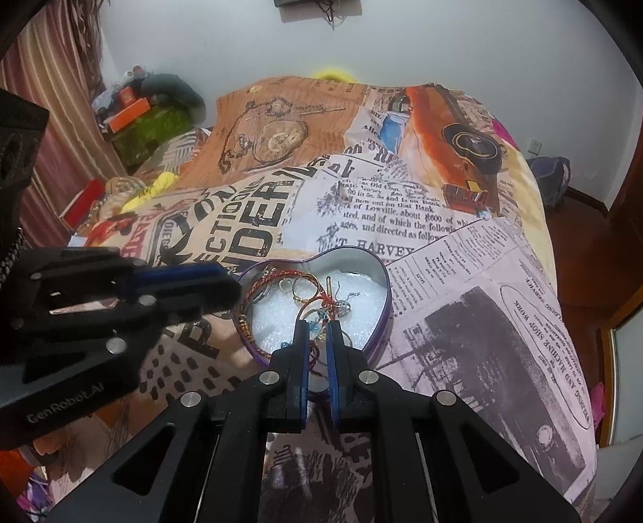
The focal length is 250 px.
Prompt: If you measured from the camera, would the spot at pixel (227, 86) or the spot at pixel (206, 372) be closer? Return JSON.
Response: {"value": "spot at pixel (206, 372)"}

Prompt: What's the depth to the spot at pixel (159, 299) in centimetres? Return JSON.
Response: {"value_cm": 8.7}

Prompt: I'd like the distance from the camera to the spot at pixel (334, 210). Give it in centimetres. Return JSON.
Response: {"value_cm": 22.0}

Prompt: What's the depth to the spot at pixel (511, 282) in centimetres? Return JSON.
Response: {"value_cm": 15.2}

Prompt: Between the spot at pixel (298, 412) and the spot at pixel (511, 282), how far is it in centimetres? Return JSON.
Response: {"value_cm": 17.9}

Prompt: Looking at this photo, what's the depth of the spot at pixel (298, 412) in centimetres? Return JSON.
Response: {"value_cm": 6.4}

